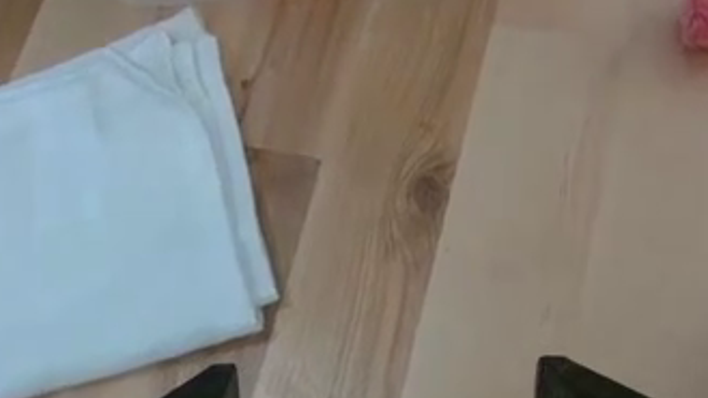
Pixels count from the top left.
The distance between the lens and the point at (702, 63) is 9.3 in.
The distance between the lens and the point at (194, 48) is 9.9 in.
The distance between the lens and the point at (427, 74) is 9.8 in.
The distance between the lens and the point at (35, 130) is 10.0 in.
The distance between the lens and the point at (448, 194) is 9.1 in.
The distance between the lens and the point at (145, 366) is 8.7 in.
